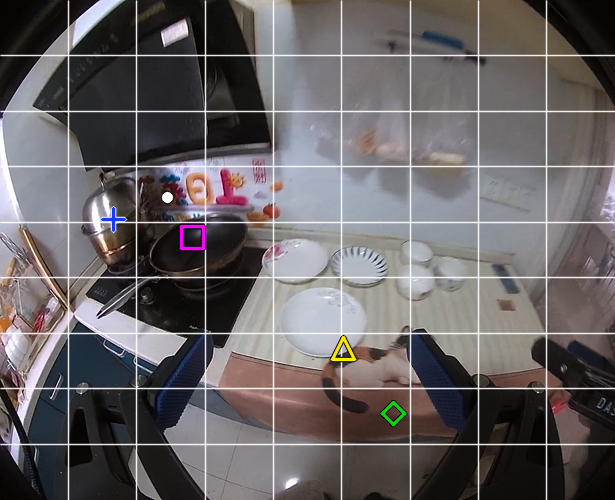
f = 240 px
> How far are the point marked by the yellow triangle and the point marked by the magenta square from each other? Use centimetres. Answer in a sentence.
I get 59.3 cm.
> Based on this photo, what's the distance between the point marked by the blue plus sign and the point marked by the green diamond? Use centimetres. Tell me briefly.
Close to 97.1 cm.
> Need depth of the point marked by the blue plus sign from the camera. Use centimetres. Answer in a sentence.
It's 58.0 cm away.
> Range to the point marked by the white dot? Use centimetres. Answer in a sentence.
I'd estimate 84.7 cm.
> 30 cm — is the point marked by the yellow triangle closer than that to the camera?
No.
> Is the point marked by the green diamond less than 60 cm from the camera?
Yes.
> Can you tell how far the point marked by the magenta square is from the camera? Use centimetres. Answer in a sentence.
The camera is 72.8 cm from the point marked by the magenta square.
